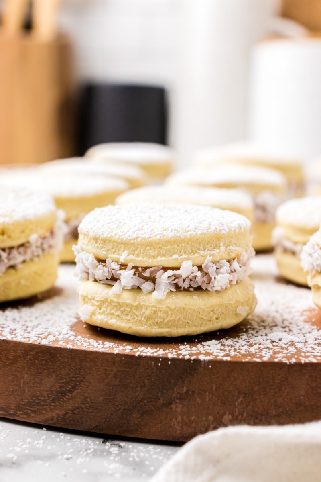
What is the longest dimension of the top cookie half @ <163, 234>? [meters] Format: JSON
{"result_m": 0.06}

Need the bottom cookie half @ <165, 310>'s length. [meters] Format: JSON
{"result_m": 0.06}

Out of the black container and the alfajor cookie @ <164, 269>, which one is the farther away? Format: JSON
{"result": "black container"}

